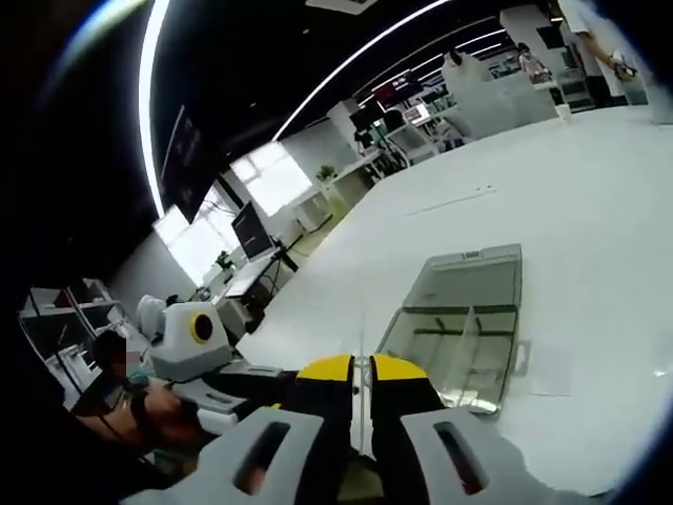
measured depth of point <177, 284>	332 cm
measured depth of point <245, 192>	460 cm
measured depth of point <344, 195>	429 cm
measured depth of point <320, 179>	465 cm
